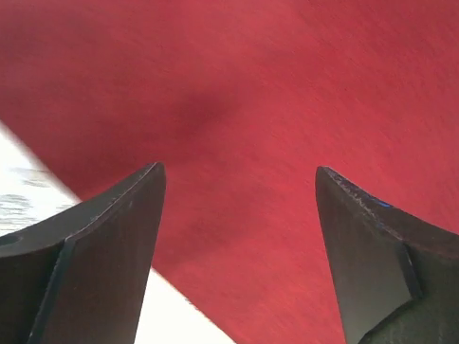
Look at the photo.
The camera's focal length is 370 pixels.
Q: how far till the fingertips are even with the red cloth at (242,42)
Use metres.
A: 0.08
